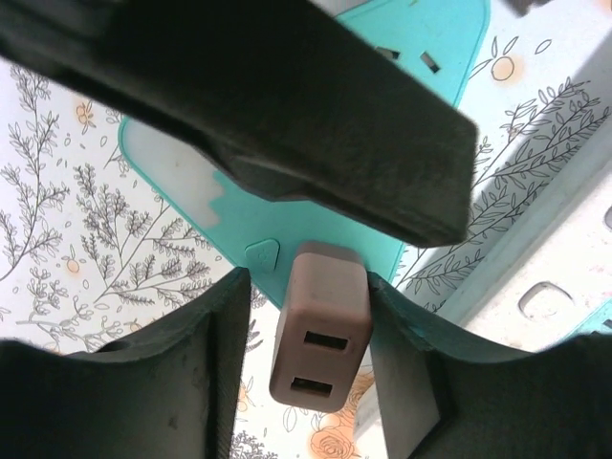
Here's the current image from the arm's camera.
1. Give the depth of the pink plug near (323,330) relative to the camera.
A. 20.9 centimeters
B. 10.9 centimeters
B
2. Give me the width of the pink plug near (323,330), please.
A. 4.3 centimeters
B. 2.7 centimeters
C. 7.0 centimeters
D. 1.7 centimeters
B
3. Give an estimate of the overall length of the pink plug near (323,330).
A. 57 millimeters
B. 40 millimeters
A
